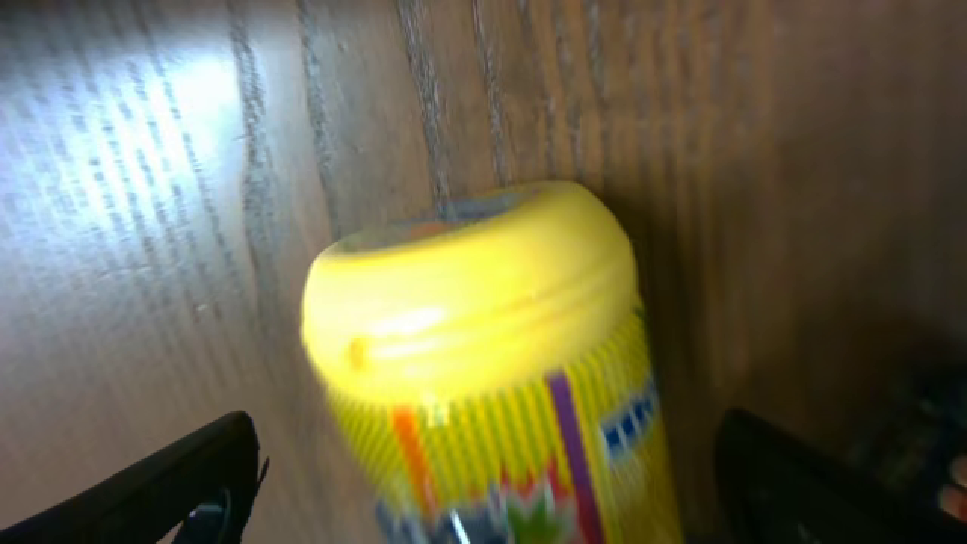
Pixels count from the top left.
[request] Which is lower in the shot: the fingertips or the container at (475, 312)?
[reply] The fingertips.
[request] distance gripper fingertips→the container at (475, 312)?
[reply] 4.3 cm.
